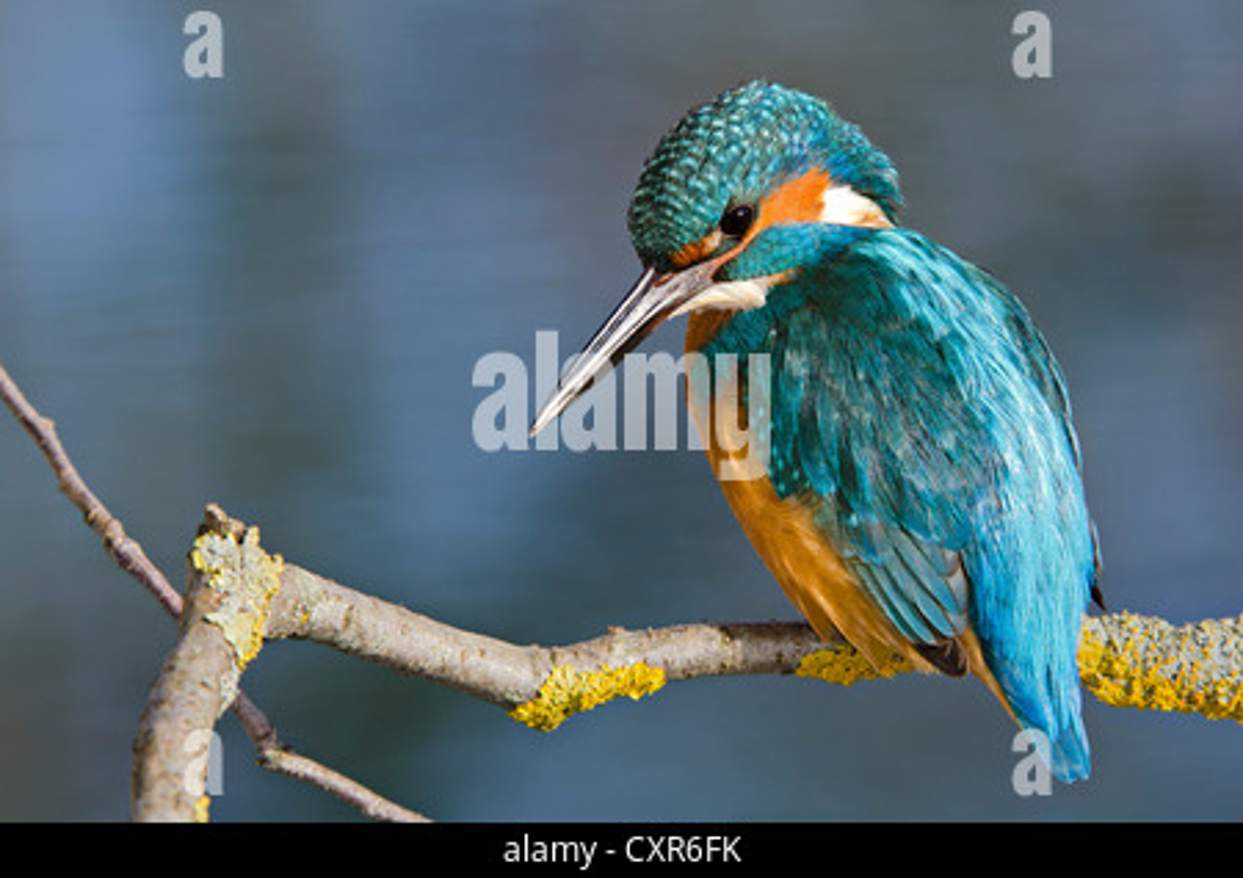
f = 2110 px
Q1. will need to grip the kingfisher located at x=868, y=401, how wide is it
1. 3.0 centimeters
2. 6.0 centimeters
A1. 2.

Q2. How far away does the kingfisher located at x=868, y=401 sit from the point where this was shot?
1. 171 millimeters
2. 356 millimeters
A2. 2.

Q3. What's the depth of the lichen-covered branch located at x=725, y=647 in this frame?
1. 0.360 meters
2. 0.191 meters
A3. 1.

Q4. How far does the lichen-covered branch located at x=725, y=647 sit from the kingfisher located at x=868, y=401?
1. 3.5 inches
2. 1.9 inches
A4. 2.

